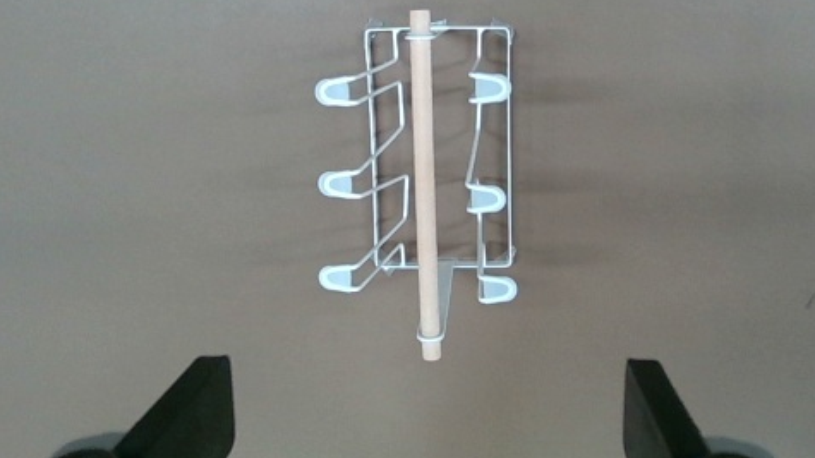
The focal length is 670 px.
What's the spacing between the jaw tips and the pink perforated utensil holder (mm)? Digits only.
pink perforated utensil holder not found
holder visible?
yes
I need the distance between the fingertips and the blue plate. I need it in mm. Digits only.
not in frame
